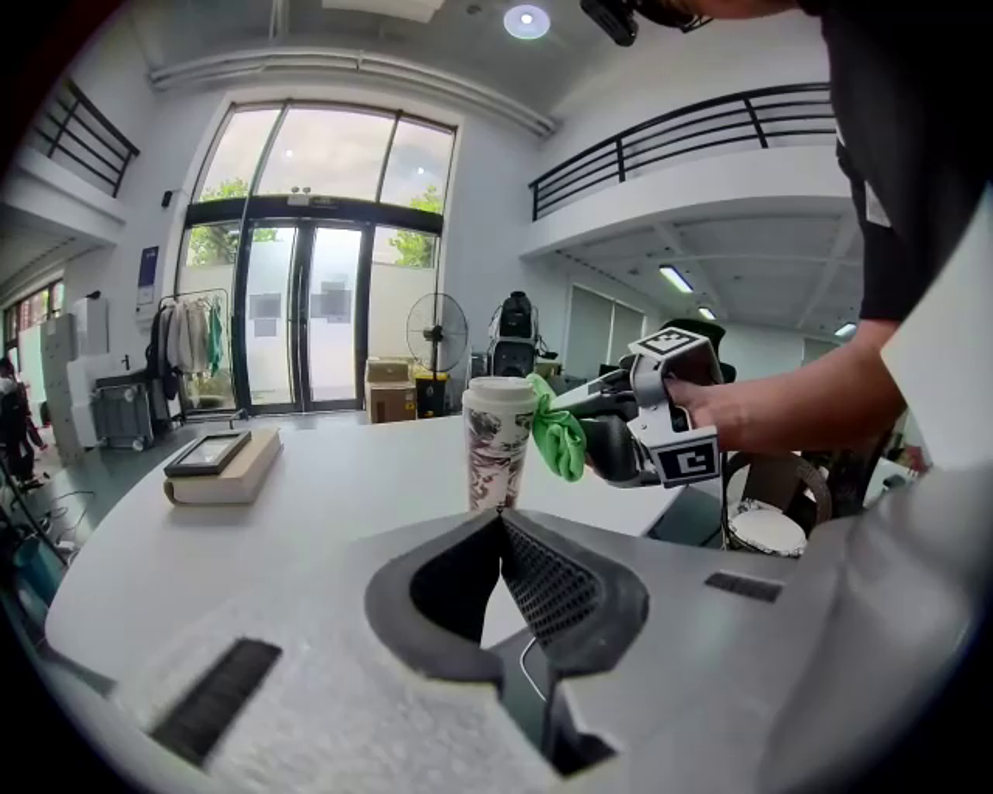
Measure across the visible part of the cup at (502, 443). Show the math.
Actual span ≈ 7.2 cm
Edges: (466, 443), (528, 443)
Apparent span = 528 - 466 = 62 px
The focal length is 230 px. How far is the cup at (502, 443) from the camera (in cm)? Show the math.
Depth = focal length * actual span / apparent span = 230 * 7.2 / 62 = 26.7 cm
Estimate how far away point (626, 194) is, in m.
1.796
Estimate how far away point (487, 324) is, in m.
3.313
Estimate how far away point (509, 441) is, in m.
0.253
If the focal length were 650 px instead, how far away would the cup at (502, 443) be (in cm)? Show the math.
Depth = focal length * actual span / apparent span = 650 * 7.2 / 62 = 75.5 cm
